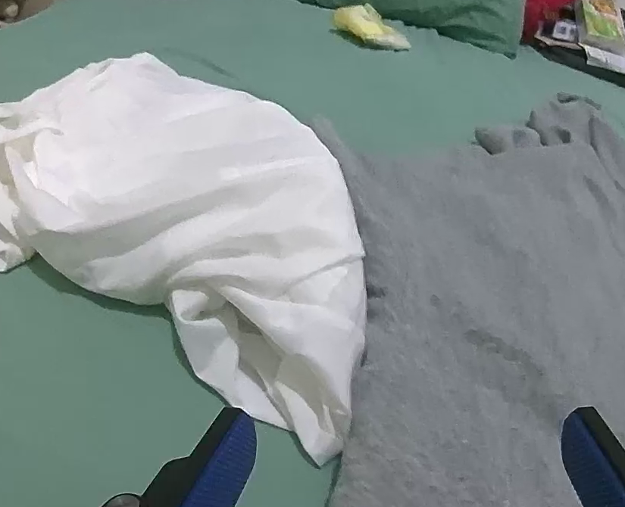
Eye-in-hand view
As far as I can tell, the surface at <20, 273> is 24 centimetres from the camera.
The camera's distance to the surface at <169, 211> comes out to 23 centimetres.
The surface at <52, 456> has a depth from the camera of 17 centimetres.
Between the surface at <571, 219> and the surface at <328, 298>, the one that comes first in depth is the surface at <328, 298>.
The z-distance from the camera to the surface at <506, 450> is 18 centimetres.
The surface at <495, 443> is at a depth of 18 centimetres.
